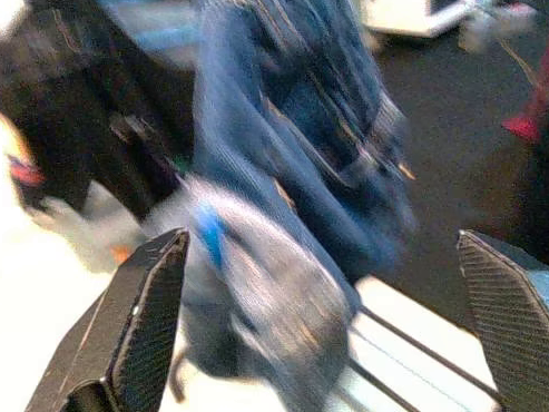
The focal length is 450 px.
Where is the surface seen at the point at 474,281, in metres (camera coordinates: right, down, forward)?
(0.047, 0.018, 0.105)

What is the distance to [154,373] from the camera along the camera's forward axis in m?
0.085

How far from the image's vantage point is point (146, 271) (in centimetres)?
9.0

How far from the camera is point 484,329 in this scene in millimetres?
100

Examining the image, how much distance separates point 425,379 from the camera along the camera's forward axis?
2.850 ft

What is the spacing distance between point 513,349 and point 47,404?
81mm

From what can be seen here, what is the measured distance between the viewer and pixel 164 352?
0.298 feet

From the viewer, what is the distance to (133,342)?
7.6cm

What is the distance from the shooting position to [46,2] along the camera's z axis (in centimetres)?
45.1

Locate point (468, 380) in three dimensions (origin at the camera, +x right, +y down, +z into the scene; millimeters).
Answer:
(364, 327, 851)

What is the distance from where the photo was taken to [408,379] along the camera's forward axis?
877mm

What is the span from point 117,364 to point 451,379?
914 millimetres

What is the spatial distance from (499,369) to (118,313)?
0.076 meters

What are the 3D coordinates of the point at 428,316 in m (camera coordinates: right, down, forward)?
(0.330, 0.237, 0.970)

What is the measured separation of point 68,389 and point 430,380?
2.999ft

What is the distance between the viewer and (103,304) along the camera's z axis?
8.4 cm
